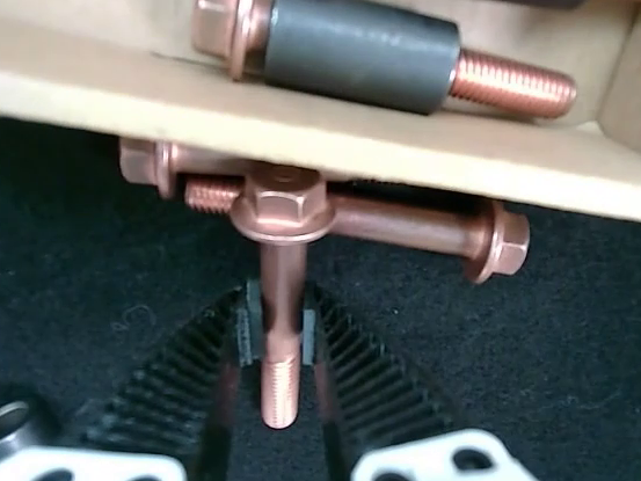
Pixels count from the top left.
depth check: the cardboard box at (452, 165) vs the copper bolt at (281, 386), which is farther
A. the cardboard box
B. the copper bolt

B

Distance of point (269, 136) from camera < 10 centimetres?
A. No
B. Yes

B

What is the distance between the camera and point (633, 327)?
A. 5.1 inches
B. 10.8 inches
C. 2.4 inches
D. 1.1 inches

A

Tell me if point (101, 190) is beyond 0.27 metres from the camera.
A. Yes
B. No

B

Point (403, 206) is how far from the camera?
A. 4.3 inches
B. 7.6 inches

A

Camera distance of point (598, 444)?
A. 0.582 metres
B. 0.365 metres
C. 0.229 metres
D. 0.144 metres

D

